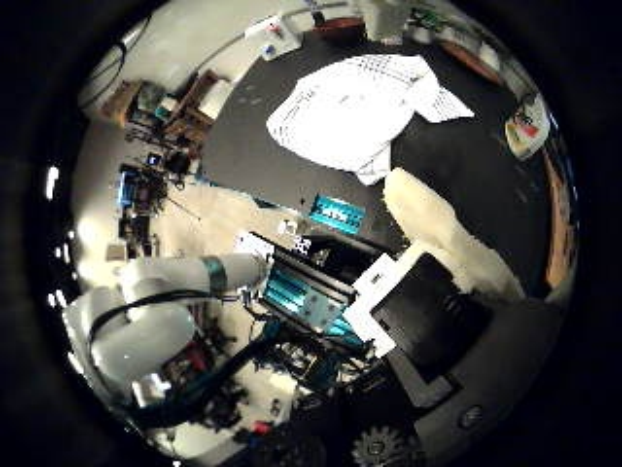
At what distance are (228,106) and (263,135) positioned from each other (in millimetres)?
338

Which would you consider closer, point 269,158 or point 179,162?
point 269,158

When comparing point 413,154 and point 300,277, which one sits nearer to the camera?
point 413,154

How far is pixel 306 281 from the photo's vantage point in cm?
34.8

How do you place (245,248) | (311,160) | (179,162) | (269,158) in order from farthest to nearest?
(179,162) → (245,248) → (269,158) → (311,160)

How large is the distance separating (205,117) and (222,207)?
987mm

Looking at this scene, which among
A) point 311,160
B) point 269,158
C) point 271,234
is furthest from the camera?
point 271,234

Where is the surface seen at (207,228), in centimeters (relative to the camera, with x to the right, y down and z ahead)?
(-131.0, -2.7, 167.7)

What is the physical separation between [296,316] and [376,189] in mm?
363

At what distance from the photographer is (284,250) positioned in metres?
0.39

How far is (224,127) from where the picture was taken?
1.362 feet

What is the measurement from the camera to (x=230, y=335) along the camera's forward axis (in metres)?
1.56

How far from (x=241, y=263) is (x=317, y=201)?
22.8cm

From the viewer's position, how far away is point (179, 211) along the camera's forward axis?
2107 mm

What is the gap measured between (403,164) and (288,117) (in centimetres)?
25.7

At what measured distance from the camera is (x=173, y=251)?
2.19 metres

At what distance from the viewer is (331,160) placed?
24.9cm

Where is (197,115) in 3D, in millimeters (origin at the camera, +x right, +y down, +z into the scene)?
(-855, -885, 758)

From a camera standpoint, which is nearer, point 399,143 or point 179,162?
point 399,143

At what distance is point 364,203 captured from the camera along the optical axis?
0.786 feet

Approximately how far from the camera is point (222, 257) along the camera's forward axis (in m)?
0.30

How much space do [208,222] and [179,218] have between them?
43.81 inches

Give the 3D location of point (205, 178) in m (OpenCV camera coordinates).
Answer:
(-0.363, -0.185, 0.435)
